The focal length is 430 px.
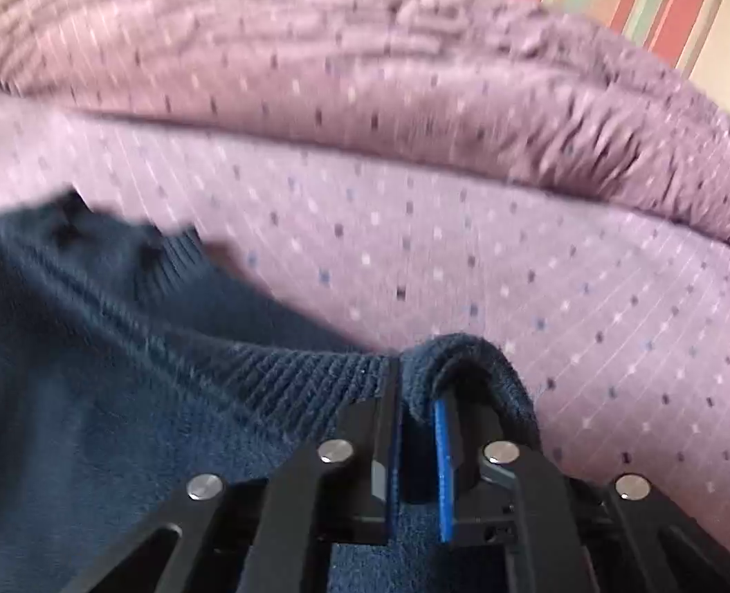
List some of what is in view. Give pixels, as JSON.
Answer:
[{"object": "sweater", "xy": [69, 391]}]

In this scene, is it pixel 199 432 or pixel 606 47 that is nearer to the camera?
pixel 199 432

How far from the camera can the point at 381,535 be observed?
2.56 inches

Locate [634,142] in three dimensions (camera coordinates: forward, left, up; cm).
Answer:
(39.1, -30.4, 17.2)

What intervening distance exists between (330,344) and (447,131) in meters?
0.257

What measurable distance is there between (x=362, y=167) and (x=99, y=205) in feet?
0.802

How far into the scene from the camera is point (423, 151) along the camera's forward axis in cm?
39.8

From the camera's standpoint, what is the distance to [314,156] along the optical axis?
39.3 cm

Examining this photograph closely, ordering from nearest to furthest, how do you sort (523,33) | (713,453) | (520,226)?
(713,453) → (520,226) → (523,33)

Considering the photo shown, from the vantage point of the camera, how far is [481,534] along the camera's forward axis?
6.4 centimetres

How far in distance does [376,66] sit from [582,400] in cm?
34.4

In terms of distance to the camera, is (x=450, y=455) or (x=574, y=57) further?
(x=574, y=57)

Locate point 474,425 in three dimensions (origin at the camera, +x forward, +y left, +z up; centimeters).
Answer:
(9.2, -2.4, -3.0)

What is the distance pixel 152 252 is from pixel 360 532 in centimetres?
24.0

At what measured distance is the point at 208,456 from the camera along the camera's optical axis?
16.1 centimetres

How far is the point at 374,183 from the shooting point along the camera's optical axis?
1.246 feet

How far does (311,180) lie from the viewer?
14.37 inches

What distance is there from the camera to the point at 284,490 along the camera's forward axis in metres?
0.069
